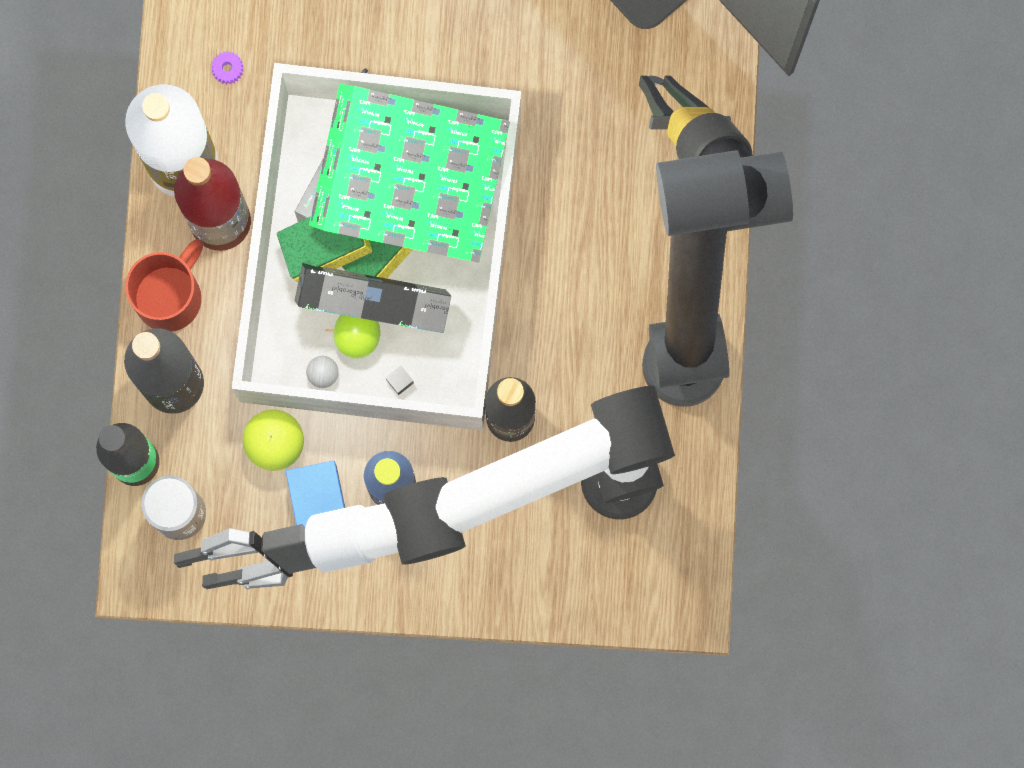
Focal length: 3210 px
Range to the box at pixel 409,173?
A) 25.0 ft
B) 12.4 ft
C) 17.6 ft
B) 12.4 ft
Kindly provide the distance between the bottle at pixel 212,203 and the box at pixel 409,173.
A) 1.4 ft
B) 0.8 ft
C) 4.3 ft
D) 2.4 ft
B) 0.8 ft
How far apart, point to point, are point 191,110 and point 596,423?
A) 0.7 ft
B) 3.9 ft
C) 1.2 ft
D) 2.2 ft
D) 2.2 ft
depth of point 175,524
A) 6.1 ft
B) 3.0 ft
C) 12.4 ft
C) 12.4 ft
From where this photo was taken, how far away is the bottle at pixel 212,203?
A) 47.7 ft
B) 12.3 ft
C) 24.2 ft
B) 12.3 ft
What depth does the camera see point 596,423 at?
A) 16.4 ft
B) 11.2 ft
B) 11.2 ft
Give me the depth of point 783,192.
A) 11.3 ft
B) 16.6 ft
A) 11.3 ft
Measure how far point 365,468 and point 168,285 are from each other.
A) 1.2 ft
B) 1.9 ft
A) 1.2 ft
